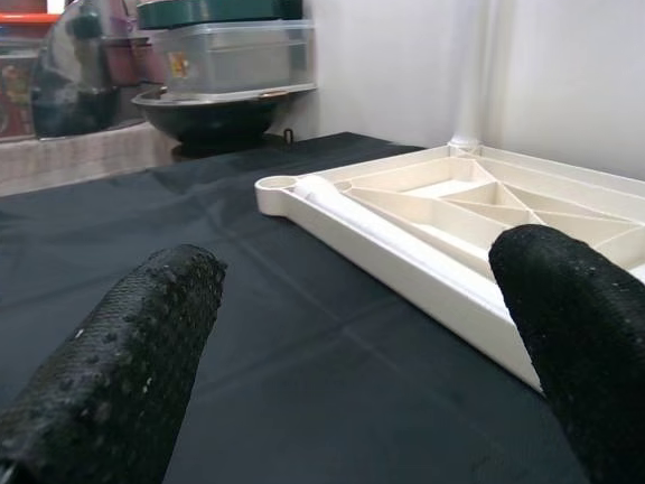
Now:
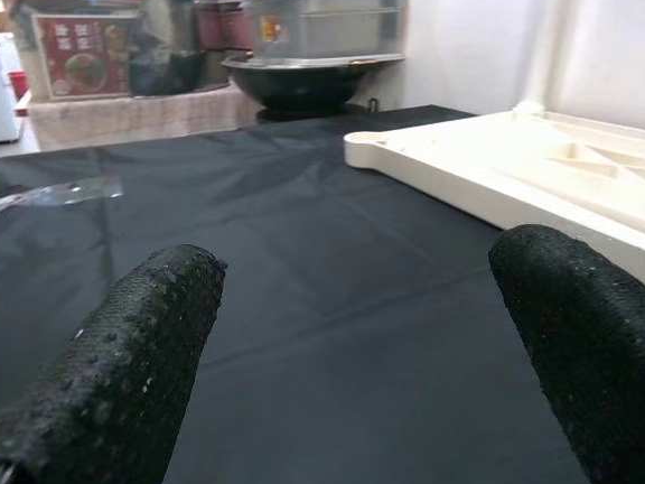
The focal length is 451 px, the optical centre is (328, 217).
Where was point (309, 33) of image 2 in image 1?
[217, 68]
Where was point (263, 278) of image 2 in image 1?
hidden
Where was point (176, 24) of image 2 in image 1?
[83, 61]
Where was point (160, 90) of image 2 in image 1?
[70, 129]
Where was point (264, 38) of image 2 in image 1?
[174, 74]
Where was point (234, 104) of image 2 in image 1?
[152, 140]
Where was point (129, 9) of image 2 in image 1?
[28, 48]
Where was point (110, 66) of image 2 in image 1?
[11, 108]
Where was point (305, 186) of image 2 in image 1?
[202, 232]
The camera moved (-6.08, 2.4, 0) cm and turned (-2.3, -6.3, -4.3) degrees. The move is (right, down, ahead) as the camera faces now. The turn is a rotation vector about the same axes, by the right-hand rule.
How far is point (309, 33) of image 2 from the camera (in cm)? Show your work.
In image 1: (217, 68)
Lens distortion: small
With the camera's turn undone = (217, 68) rotated by (2.3, 6.3, 4.3) degrees = (279, 45)
Parallax in x = 279 − 309 = -30 px
Pixels from centre = 279 − 328 = -49 px
Depth = (focal length × move right − pixels from centre × move ahead) / parallax = (451 × (-6.08) − (-49) × 0) / (-30) = (-2742.08 − 0) / (-30) = -2742.08 / (-30) = 91.4 cm
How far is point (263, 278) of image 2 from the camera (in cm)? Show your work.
In image 1: hidden, so can't triangulate
Depth ≈ 34.7 cm
